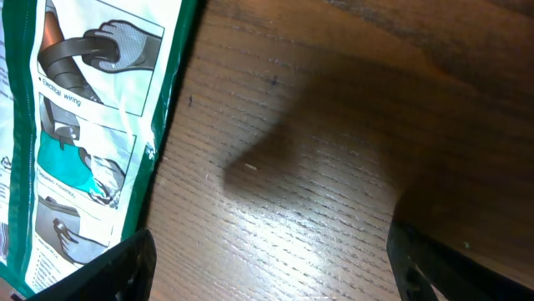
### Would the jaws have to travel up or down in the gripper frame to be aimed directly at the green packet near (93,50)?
It's up in the gripper's frame.

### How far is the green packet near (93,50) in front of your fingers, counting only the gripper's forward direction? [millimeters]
43 mm from the fingertips.

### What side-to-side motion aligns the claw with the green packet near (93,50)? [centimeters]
6.9 cm left or so.

